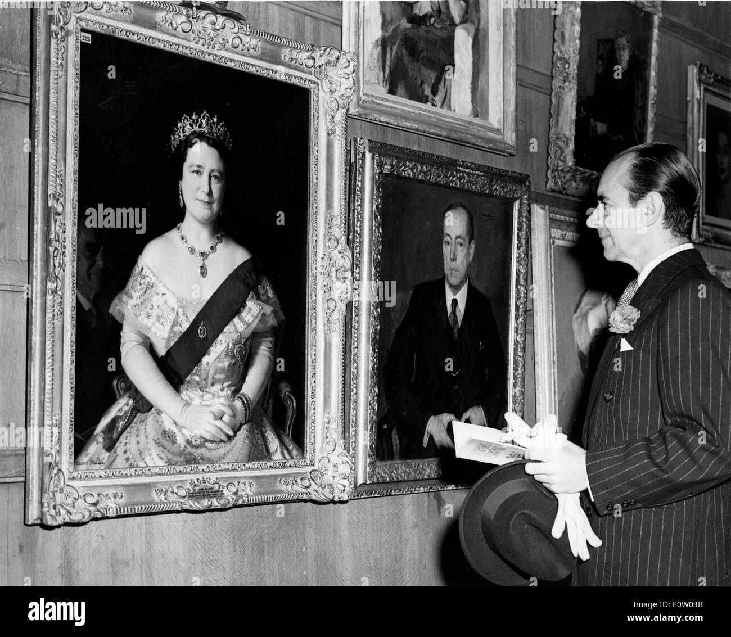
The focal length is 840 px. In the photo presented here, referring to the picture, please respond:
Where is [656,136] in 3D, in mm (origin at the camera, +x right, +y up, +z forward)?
(1693, 1056, 4906)

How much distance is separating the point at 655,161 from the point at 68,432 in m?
2.02

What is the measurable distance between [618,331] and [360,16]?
1.69 meters

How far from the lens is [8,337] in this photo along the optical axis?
2555 mm

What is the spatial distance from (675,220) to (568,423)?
1804 mm

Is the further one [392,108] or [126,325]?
[392,108]

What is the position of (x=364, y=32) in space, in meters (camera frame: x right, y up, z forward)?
(0.00, 1.17, 3.45)

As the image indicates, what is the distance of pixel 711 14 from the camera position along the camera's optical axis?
544 centimetres

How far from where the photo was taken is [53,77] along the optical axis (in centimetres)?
254

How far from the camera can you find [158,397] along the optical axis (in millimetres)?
2797

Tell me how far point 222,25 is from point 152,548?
71.7 inches

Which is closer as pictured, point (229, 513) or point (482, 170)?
point (229, 513)

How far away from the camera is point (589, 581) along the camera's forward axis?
2.65 m

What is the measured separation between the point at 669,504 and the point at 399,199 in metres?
1.65

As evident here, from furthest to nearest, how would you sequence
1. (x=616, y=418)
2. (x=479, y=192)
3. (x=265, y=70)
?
(x=479, y=192) > (x=265, y=70) > (x=616, y=418)

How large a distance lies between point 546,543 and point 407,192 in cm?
165

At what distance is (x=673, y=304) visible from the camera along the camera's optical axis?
2.48m

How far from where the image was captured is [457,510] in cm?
381

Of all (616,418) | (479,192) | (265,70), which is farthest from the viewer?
(479,192)

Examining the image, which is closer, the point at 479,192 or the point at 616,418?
the point at 616,418

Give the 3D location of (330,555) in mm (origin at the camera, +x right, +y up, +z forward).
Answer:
(-139, -935, 3332)

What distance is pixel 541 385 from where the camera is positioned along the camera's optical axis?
4.18 metres

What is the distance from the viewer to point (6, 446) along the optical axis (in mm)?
2514
